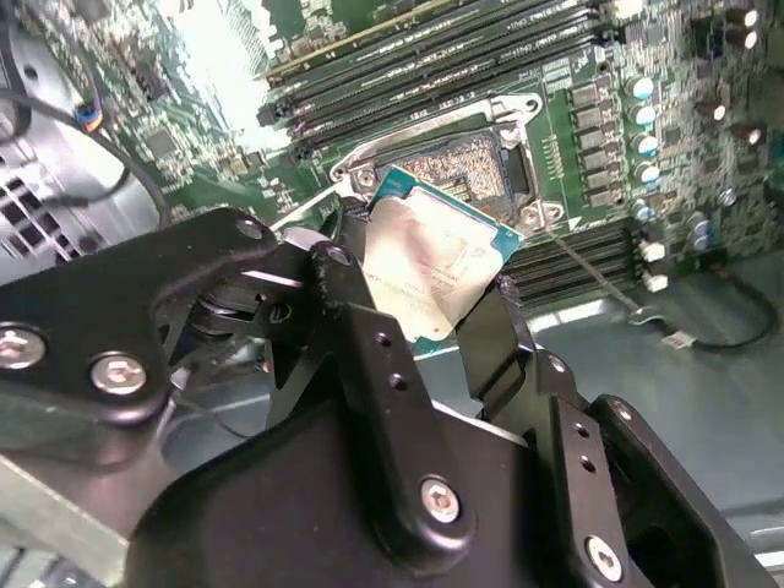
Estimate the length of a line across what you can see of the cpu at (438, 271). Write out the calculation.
True size ≈ 4.0 cm
Opposite edges: (366, 231), (479, 295)
Apparent size = sqrt((479 - 366)^2 + (295 - 231)^2) = 130 px
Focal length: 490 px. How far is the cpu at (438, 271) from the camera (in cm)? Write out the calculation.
Depth = focal length * true size / apparent size = 490 * 4.0 / 130 = 15.1 cm
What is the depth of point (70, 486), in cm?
5.5
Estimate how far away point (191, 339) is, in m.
0.094
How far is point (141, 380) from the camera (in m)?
0.061
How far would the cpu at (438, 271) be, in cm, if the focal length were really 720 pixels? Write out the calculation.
Depth = focal length * true size / apparent size = 720 * 4.0 / 130 = 22.2 cm
